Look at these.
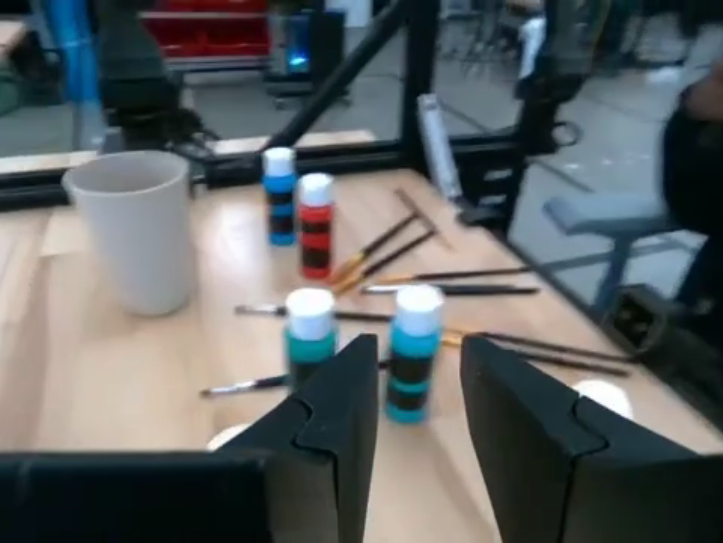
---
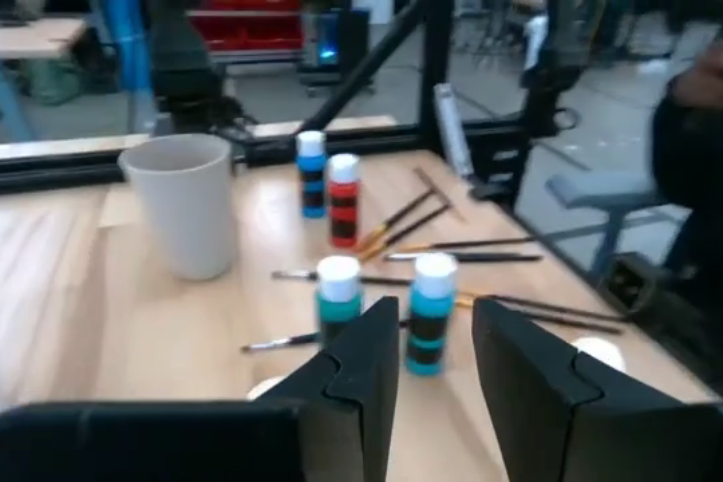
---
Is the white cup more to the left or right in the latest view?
left
